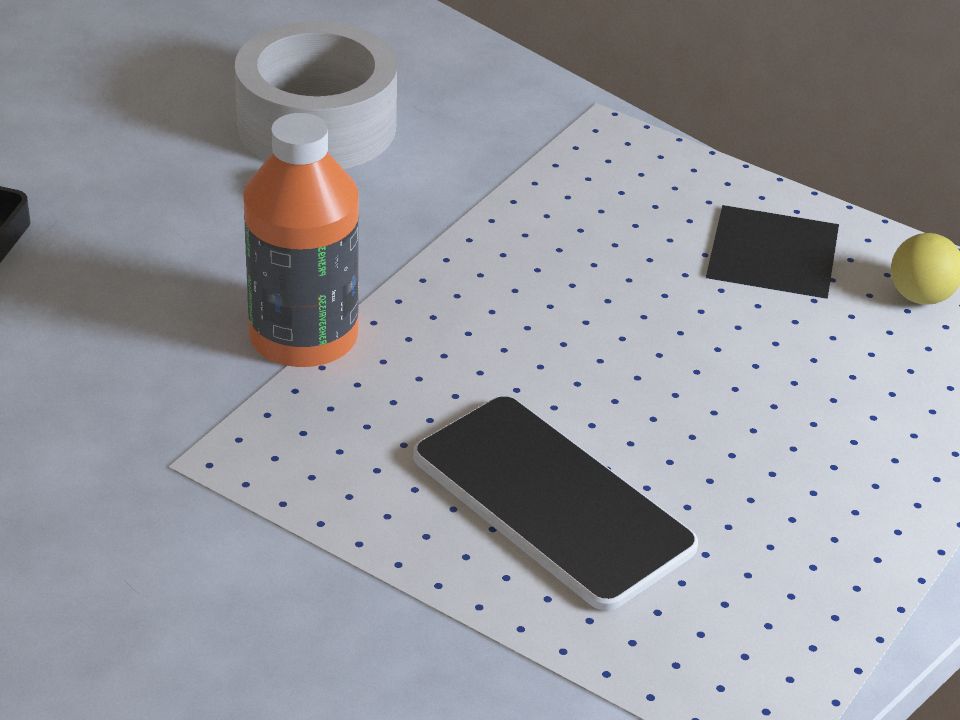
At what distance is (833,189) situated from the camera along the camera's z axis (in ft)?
5.294

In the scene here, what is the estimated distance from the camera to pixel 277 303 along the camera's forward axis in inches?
44.52

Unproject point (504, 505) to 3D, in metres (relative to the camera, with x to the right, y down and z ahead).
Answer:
(0.013, 0.076, 1.068)

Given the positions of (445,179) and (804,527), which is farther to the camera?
(445,179)

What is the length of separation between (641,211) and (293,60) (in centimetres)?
25.8

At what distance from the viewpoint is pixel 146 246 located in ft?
4.064

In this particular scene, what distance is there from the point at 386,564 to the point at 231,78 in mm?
467

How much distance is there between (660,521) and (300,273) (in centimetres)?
23.9

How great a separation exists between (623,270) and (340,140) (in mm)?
203

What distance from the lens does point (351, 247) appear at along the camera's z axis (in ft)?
3.689

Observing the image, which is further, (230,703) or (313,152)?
(313,152)

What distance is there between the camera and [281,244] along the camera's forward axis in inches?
43.41

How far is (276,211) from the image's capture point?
109.5 centimetres

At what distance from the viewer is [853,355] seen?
1186 millimetres

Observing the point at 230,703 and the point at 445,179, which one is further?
the point at 445,179

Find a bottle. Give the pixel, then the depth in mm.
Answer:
[302, 248], 1103 mm

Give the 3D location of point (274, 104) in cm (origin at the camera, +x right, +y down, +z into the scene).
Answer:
(-12.9, -16.0, 127.8)

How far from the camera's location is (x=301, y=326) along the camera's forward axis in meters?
1.138
